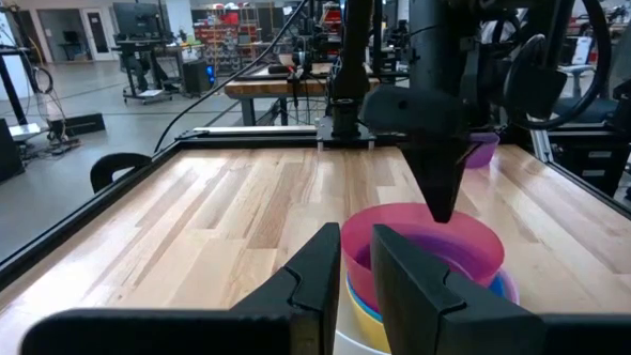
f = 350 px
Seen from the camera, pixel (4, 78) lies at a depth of 3.535 m.
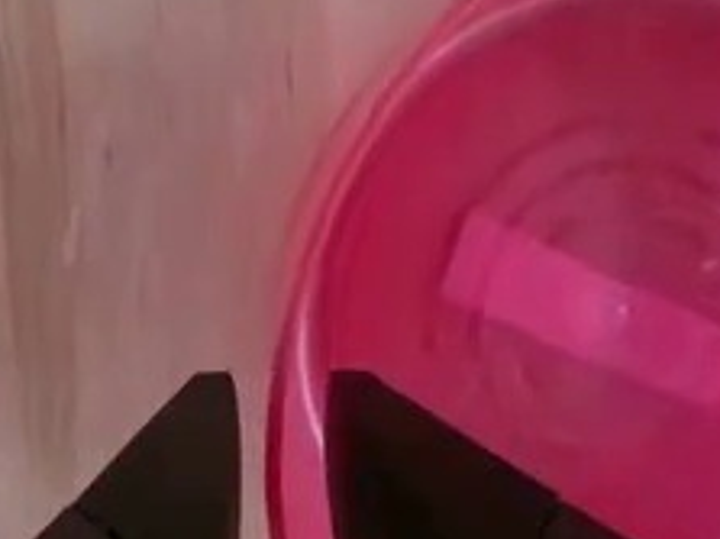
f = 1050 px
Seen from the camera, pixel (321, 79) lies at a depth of 0.139 m.
